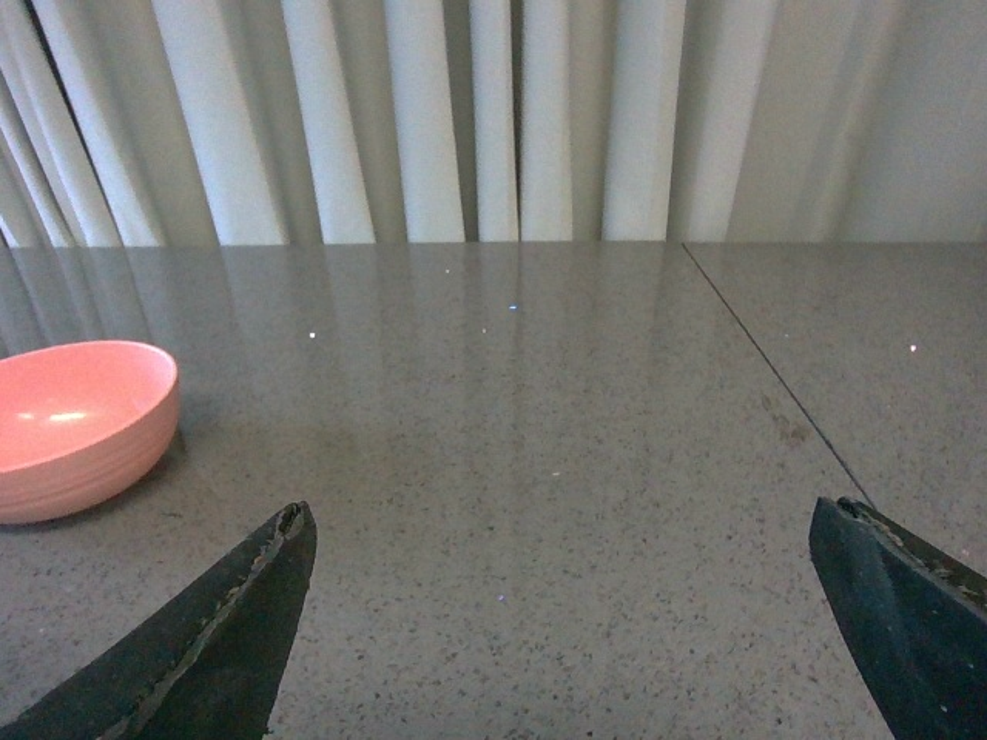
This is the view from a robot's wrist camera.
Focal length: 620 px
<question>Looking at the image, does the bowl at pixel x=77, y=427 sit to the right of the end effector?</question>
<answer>No</answer>
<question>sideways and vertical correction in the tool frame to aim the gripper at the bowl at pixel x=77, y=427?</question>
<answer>26.4 cm to the left, 14.4 cm down</answer>
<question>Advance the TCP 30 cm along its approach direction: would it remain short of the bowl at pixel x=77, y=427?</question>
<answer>No</answer>
